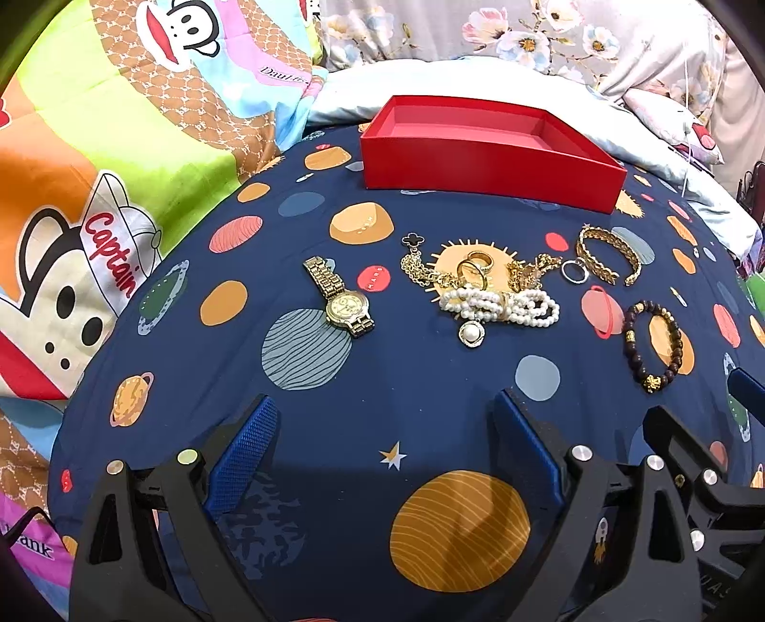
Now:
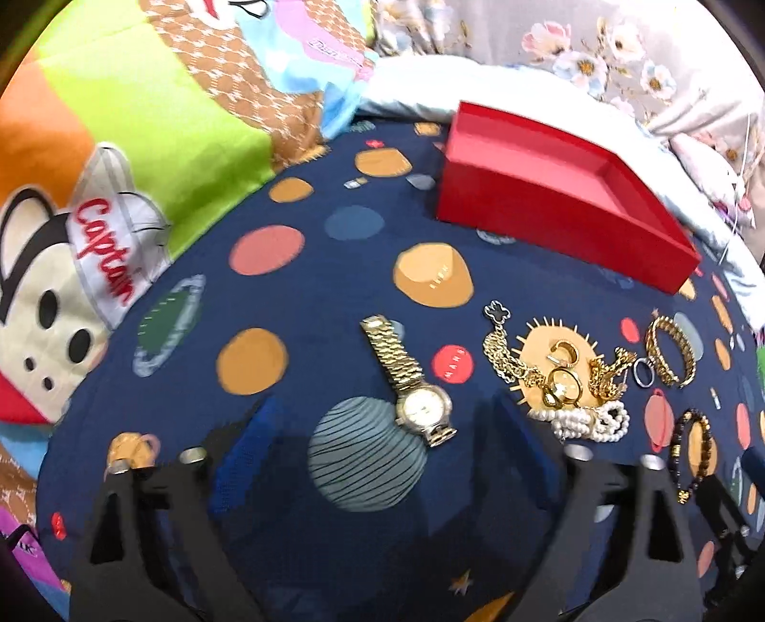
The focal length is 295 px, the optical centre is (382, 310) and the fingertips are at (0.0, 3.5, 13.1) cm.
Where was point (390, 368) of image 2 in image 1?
[322, 286]
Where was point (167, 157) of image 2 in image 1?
[153, 177]
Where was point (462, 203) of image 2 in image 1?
[382, 170]
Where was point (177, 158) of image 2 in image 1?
[160, 176]
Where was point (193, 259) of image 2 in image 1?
[180, 253]
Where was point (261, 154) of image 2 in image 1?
[228, 170]
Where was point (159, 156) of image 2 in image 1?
[147, 177]
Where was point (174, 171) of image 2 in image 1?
[159, 186]
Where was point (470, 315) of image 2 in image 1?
[389, 245]
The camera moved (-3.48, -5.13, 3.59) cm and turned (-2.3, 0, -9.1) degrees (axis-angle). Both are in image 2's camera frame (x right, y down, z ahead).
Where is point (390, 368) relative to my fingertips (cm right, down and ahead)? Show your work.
Same point in image 1: (322, 286)
Lens distortion: small
Corrected for the turn = (322, 286) rotated by (2.3, 0, 9.1) degrees = (327, 265)
Disparity in y = 265 - 368 = -103 px
Pixels from centre = 265 - 310 = -45 px
Depth = (focal length * move down - pixels from centre * move ahead) / disparity = (295 * (-5.13) - (-45) * 3.59) / (-103) = (-1513.35 - (-161.55)) / (-103) = -1351.8 / (-103) = 13.1 cm
Right of the camera = (x - centre x) * depth / focal length = (390 - 382) * 13.1 / 295 = 0.4 cm
Down from the camera = (y - centre y) * depth / focal length = (368 - 310) * 13.1 / 295 = 2.6 cm
From the fingertips = (right, down, depth) - fingertips = (0.4, 2.6, 13.1) - (0.0, 3.5, 13.1) = (0.4, -0.9, 0.0) cm
Is that point where the fingertips would close? yes
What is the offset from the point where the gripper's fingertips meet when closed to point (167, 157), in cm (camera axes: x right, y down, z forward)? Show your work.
Same point in image 1: (153, 177)
Lens distortion: too large to triangulate
Depth by eye ≈ 14.5 cm
Right of the camera ≈ -15.2 cm
Down from the camera ≈ -10.9 cm
From the fingertips = (right, down, depth) - fingertips = (-15.2, -10.9, 14.5) - (0.0, 3.5, 13.1) = (-15.2, -14.4, 1.4) cm
Is that point where the fingertips would close? no
